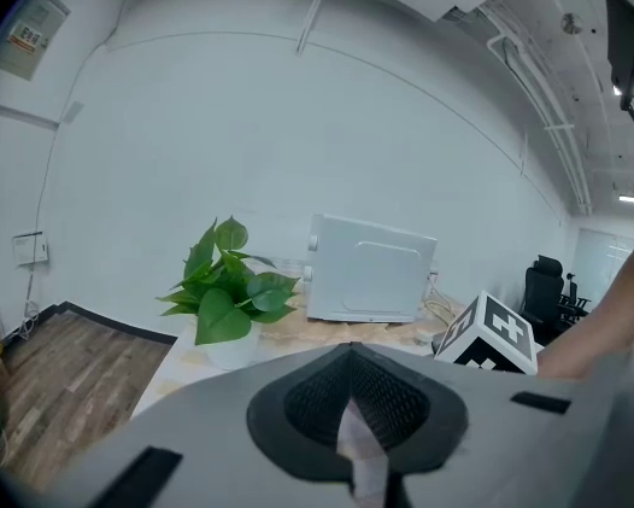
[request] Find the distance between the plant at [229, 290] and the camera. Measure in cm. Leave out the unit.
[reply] 23.3
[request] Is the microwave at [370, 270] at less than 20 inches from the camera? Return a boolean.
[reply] true
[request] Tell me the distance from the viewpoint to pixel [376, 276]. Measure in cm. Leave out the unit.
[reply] 40.1
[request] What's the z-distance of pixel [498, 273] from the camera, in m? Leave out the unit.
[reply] 1.438
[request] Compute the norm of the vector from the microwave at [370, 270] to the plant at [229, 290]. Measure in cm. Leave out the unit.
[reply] 28.9
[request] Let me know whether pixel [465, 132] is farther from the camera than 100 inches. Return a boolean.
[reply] false
